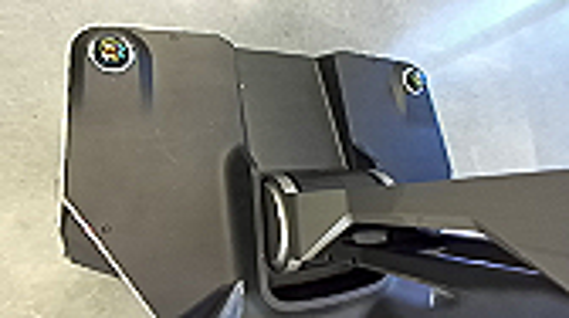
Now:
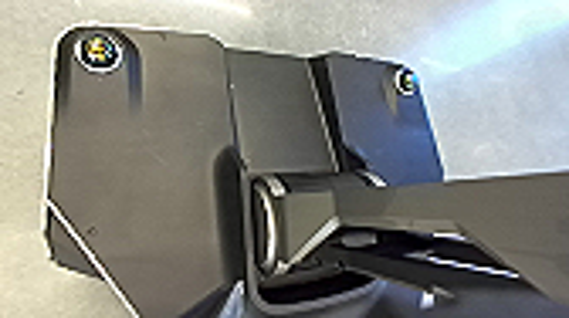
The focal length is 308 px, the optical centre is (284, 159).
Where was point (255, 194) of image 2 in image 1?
[265, 191]
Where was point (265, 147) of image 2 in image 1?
[275, 146]
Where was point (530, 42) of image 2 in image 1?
[537, 40]
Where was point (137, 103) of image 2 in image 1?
[149, 102]
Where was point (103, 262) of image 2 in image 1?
[120, 262]
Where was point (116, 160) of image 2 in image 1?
[129, 159]
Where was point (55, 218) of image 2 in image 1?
[72, 217]
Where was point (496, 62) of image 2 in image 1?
[502, 60]
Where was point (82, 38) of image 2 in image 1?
[96, 39]
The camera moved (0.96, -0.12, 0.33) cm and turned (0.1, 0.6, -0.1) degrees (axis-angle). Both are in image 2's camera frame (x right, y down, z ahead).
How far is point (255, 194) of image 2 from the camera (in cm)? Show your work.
Match in image 1: (265, 191)
Lens distortion: small
Without the rotation = (265, 191) rotated by (-0.1, -0.6, 0.1) degrees = (262, 192)
Parallax in x = 262 − 255 = 7 px, too small to triangulate
Depth by eye ≈ 38.4 cm
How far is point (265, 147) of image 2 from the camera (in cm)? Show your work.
Match in image 1: (275, 146)
Lens distortion: small
Without the rotation = (275, 146) rotated by (-0.1, -0.6, 0.1) degrees = (272, 147)
Parallax in x = 272 − 265 = 7 px, too small to triangulate
Depth by eye ≈ 50.3 cm
